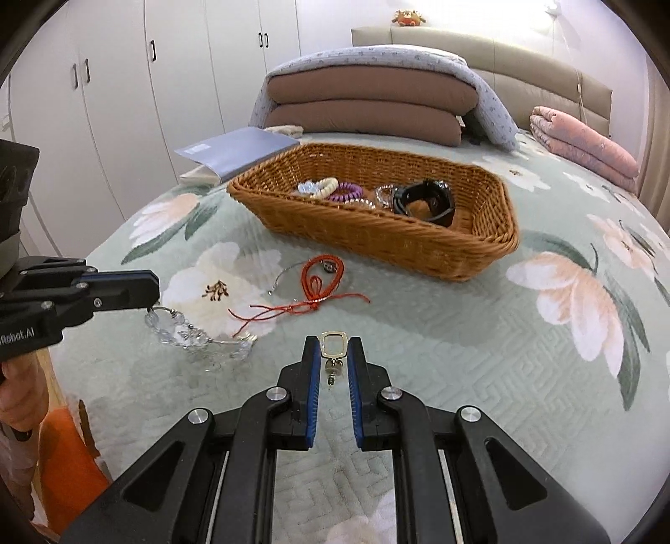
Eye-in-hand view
<question>In this picture, how far from the camera is the spot at column 402, row 201? Answer in a sentence.</question>
<answer>From the viewpoint of this photo, the spot at column 402, row 201 is 0.245 metres away.</answer>
<question>Say the depth of the spot at column 327, row 114. Answer in a sentence.</question>
<answer>The picture puts the spot at column 327, row 114 at a depth of 0.629 metres.</answer>
<question>From the camera, how far is the spot at column 279, row 282? Answer in a sentence.</question>
<answer>Along the camera's viewing axis, the spot at column 279, row 282 is 0.227 metres out.</answer>
<question>Is the gap between the camera and the spot at column 292, row 319 smaller than 0.5 metres? True or false?</question>
<answer>True.</answer>
<question>I'm wondering how far the spot at column 327, row 114 is from the spot at column 461, row 251. Answer in a sentence.</question>
<answer>The spot at column 461, row 251 and the spot at column 327, row 114 sit about 0.658 metres from each other.</answer>
<question>What depth would a depth sensor at the camera report for the spot at column 298, row 457? Answer in a sentence.</question>
<answer>The distance between the lens and the spot at column 298, row 457 is 0.121 metres.</answer>
